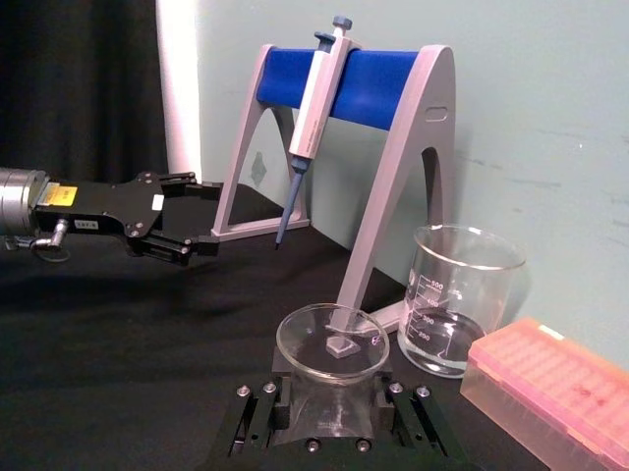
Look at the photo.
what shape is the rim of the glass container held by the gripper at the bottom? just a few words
round, like a circle
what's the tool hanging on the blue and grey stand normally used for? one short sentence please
it's used to measure and transfer small amounts of liquid.
What distance separates the spot at 54,322 from the washed-out white strip at 176,89? Report lengths in centimeters. A rough figure will do. Format: JSON
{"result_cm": 77}
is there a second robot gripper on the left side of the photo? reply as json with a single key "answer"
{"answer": "yes"}
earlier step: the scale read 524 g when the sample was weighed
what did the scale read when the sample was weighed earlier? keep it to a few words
524 g
Depth of the spot at 164,178 from the viewer? Report lengths in centimeters. A rough figure will do. Format: JSON
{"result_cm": 38}
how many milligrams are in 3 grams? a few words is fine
3000 milligrams
The spot at 127,340 to the spot at 144,206, how far? Report lengths in centimeters. A rough figure will do. Format: JSON
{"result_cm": 13}
